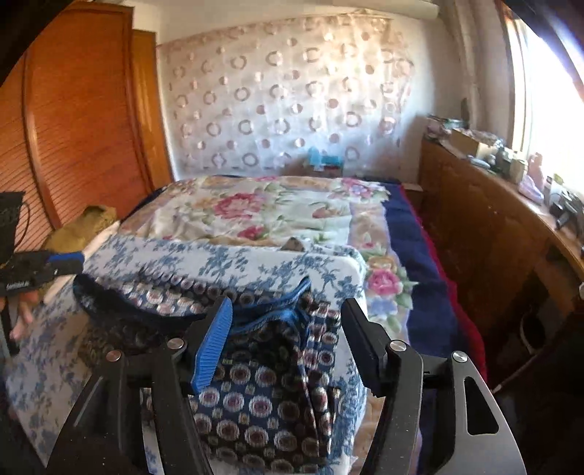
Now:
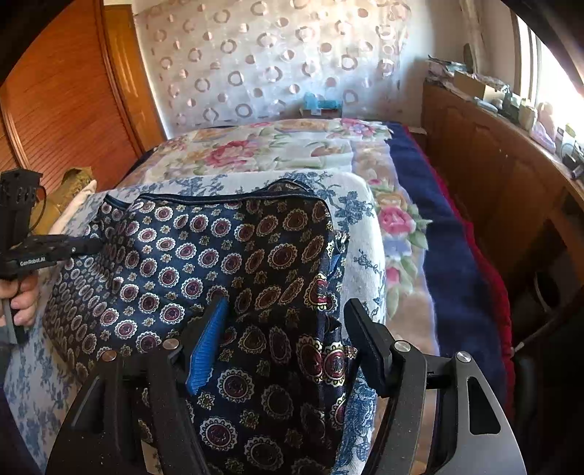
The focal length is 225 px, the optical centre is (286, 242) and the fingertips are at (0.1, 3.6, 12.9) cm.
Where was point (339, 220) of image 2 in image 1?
[337, 300]
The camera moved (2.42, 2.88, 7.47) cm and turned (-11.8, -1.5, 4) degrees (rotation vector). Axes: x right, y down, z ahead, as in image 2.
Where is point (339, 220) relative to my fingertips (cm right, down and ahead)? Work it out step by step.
In image 1: (337, 300)
Lens distortion: too large to triangulate
Depth by eye ≈ 18.5 cm
Right of the camera = (x − centre x) × depth / focal length = (339 − 286) × 18.5 / 225 = 4.4 cm
Down from the camera = (y − centre y) × depth / focal length = (220 − 242) × 18.5 / 225 = -1.8 cm
From the fingertips = (right, down, depth) − fingertips = (4.4, -1.8, 18.5) − (0.1, 3.6, 12.9) = (4.3, -5.4, 5.6) cm
Is that point where the fingertips would close? no
